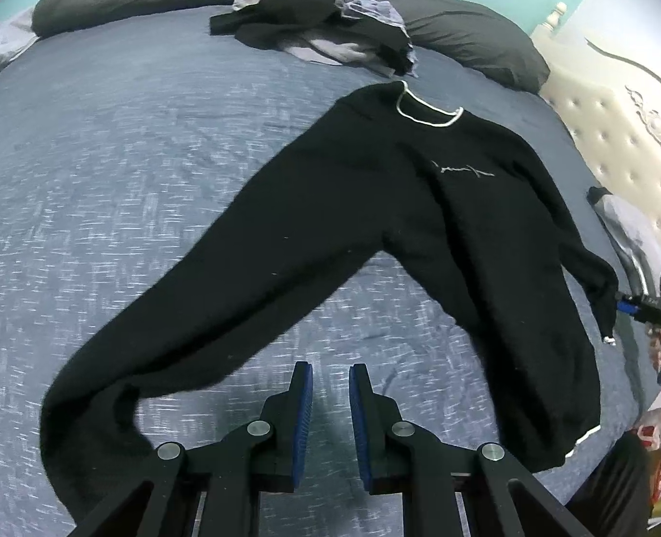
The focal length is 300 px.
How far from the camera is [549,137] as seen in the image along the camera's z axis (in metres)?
0.713

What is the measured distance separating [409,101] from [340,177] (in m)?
0.234

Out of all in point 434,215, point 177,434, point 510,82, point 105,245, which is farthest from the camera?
point 510,82

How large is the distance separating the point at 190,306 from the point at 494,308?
0.837ft

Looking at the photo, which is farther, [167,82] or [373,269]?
[167,82]

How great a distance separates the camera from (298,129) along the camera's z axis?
0.326 m

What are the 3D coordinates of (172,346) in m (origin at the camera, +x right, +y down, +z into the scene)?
(-0.099, 0.047, 0.162)

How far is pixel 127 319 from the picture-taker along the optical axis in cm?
15.5

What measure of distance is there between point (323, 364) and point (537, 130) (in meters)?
0.973

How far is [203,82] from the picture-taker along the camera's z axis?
0.331 meters

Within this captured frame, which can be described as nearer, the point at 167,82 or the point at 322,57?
the point at 167,82

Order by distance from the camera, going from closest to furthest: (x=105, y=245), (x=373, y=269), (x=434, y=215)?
(x=105, y=245)
(x=373, y=269)
(x=434, y=215)

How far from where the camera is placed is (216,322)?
0.601 feet

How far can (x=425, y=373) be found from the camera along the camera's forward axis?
0.783ft

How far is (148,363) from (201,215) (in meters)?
0.131

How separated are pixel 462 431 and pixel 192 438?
0.224 meters

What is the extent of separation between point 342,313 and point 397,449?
17.7cm

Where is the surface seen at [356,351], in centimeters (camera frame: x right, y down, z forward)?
(2.1, 6.7, 23.2)

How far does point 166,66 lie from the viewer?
336 mm

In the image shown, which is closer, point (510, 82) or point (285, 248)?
point (285, 248)

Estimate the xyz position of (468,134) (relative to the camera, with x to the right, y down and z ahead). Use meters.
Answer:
(0.235, -0.234, 0.435)

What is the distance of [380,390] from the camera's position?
218 millimetres

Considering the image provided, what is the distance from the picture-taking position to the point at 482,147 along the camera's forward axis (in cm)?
44.1
